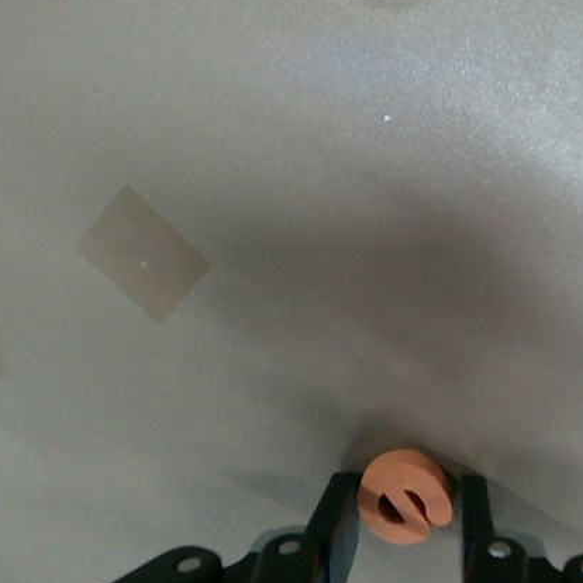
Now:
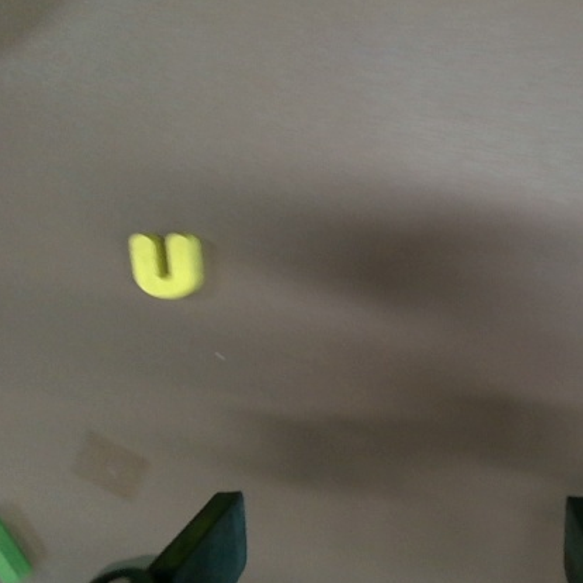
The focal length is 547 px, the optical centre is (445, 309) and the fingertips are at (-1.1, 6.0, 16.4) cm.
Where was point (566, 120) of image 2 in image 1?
out of view
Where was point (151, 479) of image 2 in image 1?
[202, 294]
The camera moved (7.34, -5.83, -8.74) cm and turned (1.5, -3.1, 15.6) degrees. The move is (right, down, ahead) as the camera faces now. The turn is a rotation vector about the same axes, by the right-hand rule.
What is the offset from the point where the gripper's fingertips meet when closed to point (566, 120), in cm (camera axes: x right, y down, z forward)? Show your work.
Match in image 1: out of view, so can't triangulate
Depth by eye ≈ 20.0 cm
Right of the camera = (x - centre x) × depth / focal length = (566 - 445) × 20.0 / 547 = 4.4 cm
Down from the camera = (y - centre y) × depth / focal length = (120 - 309) × 20.0 / 547 = -6.9 cm
From the fingertips = (right, down, depth) - fingertips = (4.4, -6.9, 20.0) - (-1.1, 6.0, 16.4) = (5.5, -12.9, 3.6) cm
Is that point where the fingertips would close? no
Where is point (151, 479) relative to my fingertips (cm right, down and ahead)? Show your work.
Match in image 1: (202, 294)
Lens distortion: small
Corrected for the turn = (202, 294) rotated by (-1.5, 3.1, -15.6) degrees = (243, 369)
Shift in y = 369 - 479 = -110 px
Pixels from centre = 369 - 309 = 60 px
Depth = (focal length × move down - pixels from centre × move ahead) / shift = (547 × (-5.83) - 60 × (-8.74)) / (-110) = (-3189.01 - (-524.4)) / (-110) = -2664.61 / (-110) = 24.2 cm
Right of the camera ≈ -13.1 cm
Down from the camera ≈ 7.7 cm
From the fingertips = (right, down, depth) - fingertips = (-13.1, 7.7, 24.2) - (-1.1, 6.0, 16.4) = (-12.0, 1.7, 7.8) cm
Is that point where the fingertips would close? no
